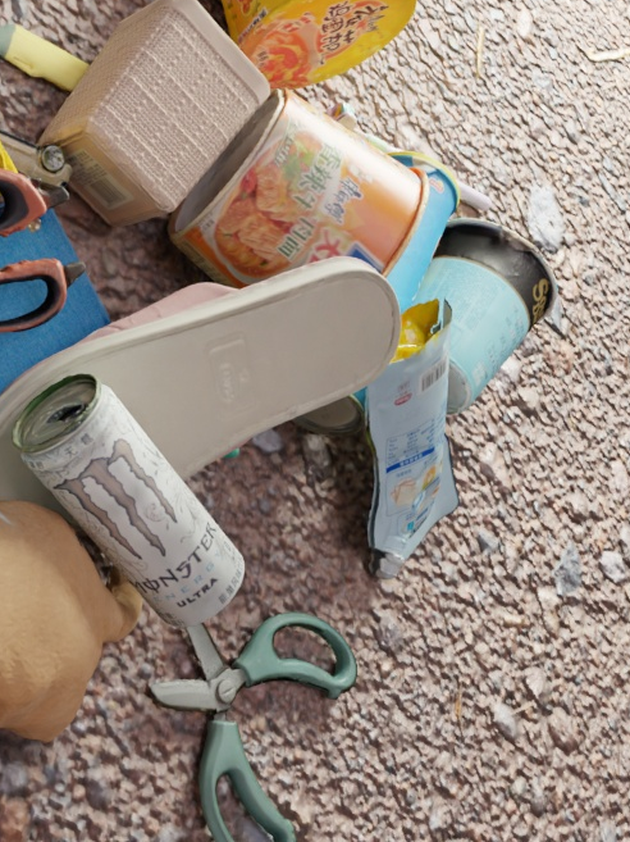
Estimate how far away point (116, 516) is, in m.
0.599
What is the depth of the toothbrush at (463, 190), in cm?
96.2
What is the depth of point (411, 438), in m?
0.785
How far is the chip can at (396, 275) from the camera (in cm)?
83.2
